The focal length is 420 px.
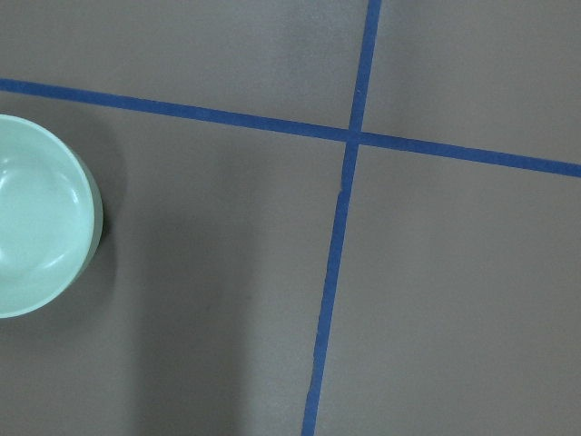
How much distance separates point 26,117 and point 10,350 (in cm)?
18.3

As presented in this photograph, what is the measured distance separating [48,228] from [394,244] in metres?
0.266

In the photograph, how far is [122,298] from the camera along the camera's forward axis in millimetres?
329

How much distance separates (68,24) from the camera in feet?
1.075

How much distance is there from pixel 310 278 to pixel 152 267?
0.123m

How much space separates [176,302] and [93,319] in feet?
0.218

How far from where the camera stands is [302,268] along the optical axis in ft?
1.081

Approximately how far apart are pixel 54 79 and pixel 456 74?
316mm

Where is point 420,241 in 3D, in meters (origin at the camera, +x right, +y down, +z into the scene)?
(0.101, 0.019, 0.330)

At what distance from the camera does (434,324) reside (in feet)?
1.086

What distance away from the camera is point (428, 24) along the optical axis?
32.9 cm

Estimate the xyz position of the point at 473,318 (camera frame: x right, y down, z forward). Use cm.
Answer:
(14.3, 8.0, 33.1)

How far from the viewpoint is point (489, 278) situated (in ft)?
1.086

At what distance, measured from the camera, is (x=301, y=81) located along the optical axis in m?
0.328

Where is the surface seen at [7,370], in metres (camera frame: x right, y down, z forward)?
(-0.224, 0.121, 0.329)

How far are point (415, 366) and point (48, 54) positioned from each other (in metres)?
0.379

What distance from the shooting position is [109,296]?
1.080ft

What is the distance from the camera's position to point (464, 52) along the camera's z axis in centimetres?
33.0
